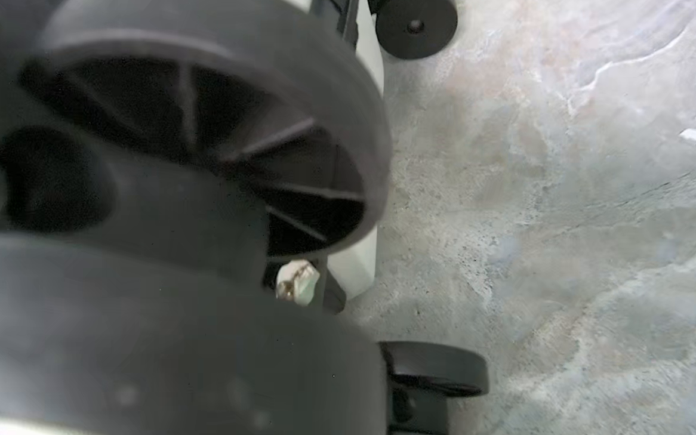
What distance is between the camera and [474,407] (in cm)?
20.9

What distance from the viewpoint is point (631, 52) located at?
0.280 m

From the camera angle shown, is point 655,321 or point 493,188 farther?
point 493,188

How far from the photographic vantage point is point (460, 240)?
0.246 m

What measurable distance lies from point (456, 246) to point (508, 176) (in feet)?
0.173

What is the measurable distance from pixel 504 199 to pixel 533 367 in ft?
0.280

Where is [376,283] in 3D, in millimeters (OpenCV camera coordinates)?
(14, 34, 243)

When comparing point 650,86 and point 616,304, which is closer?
point 616,304

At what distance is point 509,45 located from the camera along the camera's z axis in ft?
0.991

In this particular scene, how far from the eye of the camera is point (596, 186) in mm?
246

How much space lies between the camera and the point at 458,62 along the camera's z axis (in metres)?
0.305

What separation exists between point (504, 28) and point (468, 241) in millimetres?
165

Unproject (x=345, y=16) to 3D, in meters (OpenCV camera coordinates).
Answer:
(-0.002, -0.073, 0.153)

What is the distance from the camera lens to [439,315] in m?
0.230

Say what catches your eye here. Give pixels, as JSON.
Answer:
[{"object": "wheel", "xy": [216, 117]}]

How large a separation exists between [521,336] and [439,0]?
0.666 ft

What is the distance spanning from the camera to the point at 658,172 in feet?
0.799

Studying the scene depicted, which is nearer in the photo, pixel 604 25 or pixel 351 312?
pixel 351 312
